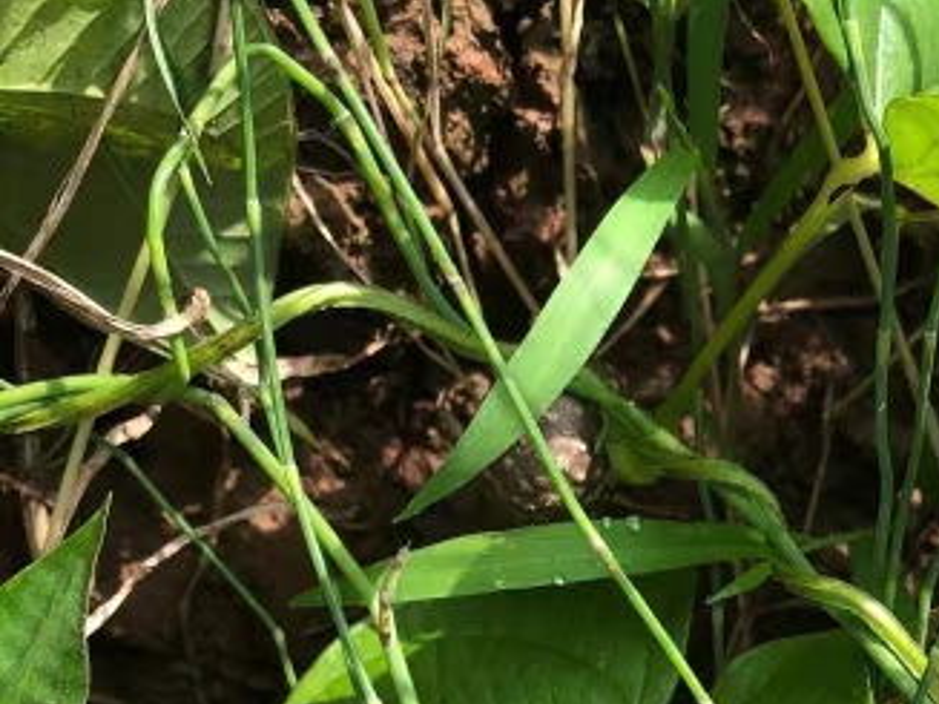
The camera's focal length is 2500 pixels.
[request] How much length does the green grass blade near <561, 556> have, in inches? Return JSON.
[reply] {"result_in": 3.0}
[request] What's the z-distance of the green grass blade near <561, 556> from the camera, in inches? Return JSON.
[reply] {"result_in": 16.0}
